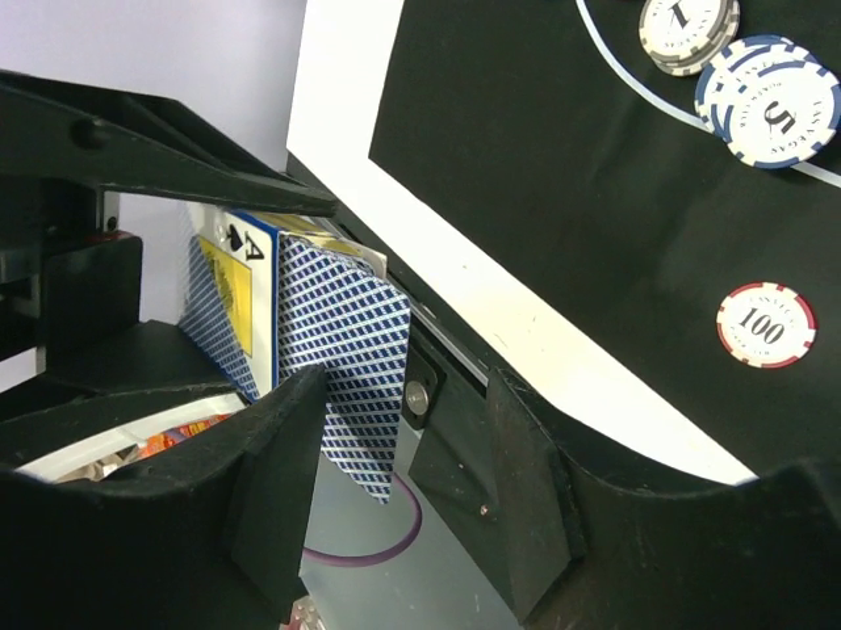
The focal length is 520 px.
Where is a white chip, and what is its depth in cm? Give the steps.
Position in the image: (766, 322)
Edge pixels: (747, 364), (785, 287)
Apparent size = sqrt((785 - 747)^2 + (364 - 287)^2) = 86 px
Real size ≈ 3.9 cm
Depth = focal length * real size / apparent size = 520 * 3.9 / 86 = 23.6 cm
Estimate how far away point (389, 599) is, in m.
0.549
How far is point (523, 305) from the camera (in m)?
0.351
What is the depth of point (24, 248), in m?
0.159
